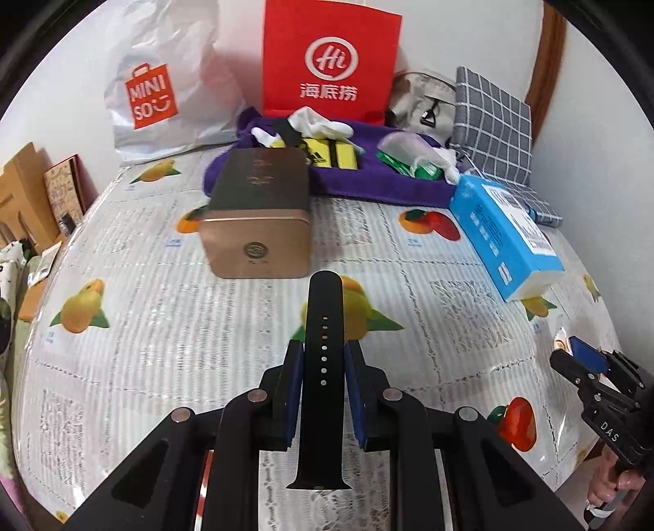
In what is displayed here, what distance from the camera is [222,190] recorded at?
17.2cm

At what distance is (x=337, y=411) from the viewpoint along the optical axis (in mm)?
101

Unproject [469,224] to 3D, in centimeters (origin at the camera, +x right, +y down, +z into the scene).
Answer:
(17.9, -7.3, 26.5)

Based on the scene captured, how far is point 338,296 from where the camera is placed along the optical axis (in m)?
0.14

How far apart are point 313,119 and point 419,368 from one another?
1.004ft

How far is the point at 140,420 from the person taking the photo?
0.12m

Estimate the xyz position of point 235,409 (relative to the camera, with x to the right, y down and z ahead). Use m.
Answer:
(-0.027, 0.038, 0.066)

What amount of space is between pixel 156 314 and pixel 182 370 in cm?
5.6

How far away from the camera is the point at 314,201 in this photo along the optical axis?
0.27 metres

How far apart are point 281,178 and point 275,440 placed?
18.0 cm

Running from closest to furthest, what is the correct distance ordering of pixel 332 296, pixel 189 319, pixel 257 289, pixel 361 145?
pixel 332 296
pixel 189 319
pixel 257 289
pixel 361 145

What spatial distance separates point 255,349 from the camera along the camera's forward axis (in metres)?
0.17

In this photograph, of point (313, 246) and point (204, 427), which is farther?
point (313, 246)

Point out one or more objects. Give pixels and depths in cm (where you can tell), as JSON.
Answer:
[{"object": "fruit-print tablecloth", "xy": [164, 335], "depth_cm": 16.1}, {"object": "purple tray", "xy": [368, 180], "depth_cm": 26.3}, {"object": "white Miniso bag", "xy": [164, 90]}, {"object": "black watch strap", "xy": [324, 311], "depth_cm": 13.6}, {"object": "red paper bag", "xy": [331, 61]}, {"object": "gold-and-black box", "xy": [258, 213], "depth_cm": 15.9}]

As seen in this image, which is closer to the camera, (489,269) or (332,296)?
(332,296)

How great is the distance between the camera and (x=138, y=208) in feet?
0.81

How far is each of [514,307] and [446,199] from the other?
16.5cm

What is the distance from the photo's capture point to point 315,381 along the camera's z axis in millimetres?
109
